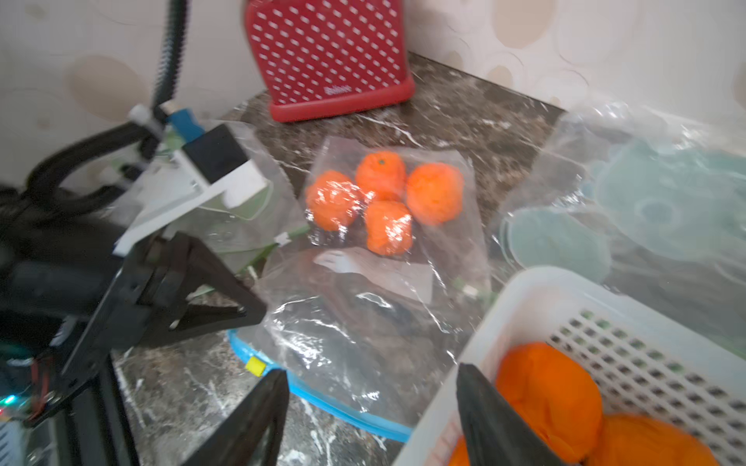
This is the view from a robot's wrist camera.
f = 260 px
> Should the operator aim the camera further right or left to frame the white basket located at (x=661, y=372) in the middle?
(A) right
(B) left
A
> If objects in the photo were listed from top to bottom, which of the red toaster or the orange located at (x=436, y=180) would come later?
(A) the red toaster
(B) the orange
B
